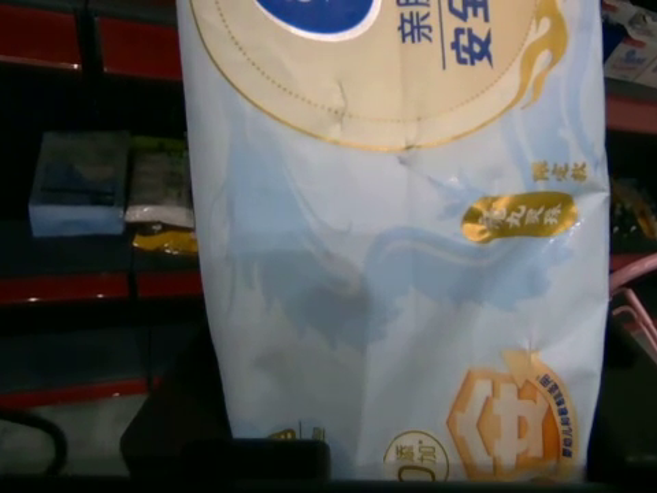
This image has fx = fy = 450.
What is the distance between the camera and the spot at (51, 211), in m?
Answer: 0.671 m
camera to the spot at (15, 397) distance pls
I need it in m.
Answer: 0.955 m
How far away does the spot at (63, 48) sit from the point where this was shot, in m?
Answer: 0.352 m
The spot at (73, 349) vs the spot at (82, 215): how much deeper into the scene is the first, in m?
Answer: 0.320 m
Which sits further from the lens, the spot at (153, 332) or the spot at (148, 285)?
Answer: the spot at (153, 332)
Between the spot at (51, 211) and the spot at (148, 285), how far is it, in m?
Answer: 0.170 m
